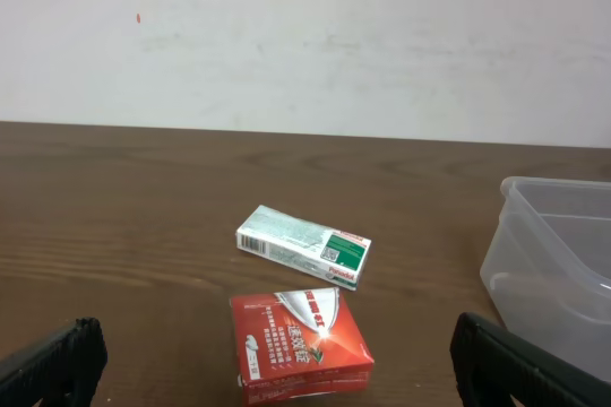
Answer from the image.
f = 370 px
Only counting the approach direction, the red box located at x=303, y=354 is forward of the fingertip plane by 9.6 cm.
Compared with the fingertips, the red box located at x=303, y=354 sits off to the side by 2.2 cm to the right.
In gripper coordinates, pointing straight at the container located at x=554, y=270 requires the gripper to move down.
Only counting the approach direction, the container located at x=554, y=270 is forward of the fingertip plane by 12.5 cm.
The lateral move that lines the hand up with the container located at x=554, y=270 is 18.8 cm to the right.
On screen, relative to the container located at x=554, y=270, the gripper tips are lower.
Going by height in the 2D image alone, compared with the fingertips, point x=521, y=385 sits lower.
